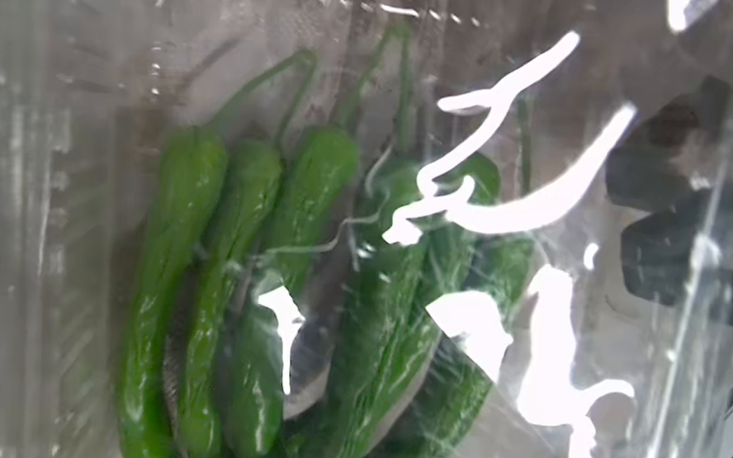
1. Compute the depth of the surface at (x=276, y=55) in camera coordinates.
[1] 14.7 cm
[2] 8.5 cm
1
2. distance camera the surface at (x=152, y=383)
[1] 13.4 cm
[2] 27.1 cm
1
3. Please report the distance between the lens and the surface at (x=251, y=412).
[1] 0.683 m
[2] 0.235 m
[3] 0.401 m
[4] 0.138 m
4
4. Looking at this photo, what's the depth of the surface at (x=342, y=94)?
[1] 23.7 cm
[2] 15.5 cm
2
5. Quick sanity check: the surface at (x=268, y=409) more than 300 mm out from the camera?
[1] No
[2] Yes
1
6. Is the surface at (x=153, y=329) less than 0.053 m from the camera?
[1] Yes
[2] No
2
